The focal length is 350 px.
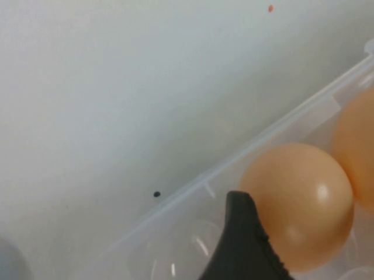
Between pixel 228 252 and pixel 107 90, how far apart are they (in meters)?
0.127

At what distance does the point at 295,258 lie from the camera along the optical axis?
0.377 feet

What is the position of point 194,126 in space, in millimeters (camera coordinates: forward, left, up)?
(171, -3, 8)

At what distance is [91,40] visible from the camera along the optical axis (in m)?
0.188

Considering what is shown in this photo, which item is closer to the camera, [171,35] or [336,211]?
[336,211]

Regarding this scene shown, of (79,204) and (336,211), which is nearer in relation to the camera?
(336,211)

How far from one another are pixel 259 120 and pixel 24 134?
0.120m

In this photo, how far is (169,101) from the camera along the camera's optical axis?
0.575 feet

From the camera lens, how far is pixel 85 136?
0.584 ft

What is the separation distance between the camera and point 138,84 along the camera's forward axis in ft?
0.588

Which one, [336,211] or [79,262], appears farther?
[79,262]

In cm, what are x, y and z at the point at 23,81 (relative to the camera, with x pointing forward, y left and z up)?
(19.0, 8.7, 3.3)

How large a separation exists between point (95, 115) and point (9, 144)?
49 mm

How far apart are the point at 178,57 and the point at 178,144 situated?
0.147 feet

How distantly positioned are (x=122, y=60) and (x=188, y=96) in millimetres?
40

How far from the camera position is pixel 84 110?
0.181m

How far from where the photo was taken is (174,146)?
0.559ft

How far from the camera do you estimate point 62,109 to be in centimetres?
18.3

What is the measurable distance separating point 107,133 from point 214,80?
0.059m

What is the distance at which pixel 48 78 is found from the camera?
18.8 centimetres

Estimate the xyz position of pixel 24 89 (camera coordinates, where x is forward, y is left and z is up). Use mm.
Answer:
(189, 87, 29)
